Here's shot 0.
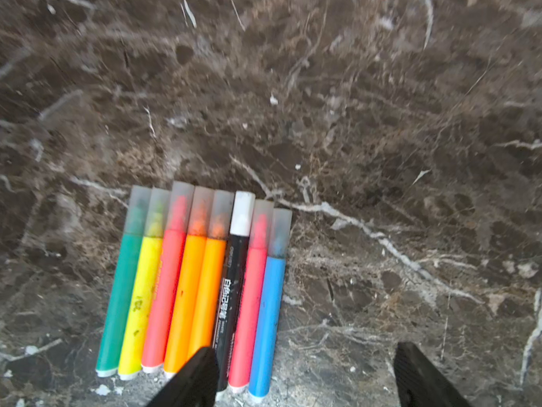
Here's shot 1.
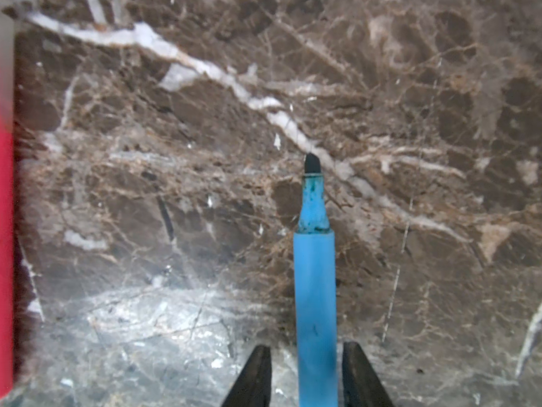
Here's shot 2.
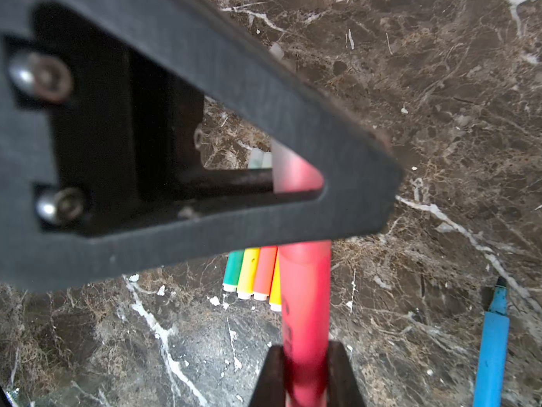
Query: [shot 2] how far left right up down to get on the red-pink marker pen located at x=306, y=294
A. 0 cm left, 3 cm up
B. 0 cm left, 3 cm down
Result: A.
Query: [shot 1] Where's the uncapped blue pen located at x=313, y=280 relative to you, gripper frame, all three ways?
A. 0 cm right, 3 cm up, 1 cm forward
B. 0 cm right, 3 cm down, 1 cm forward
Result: A.
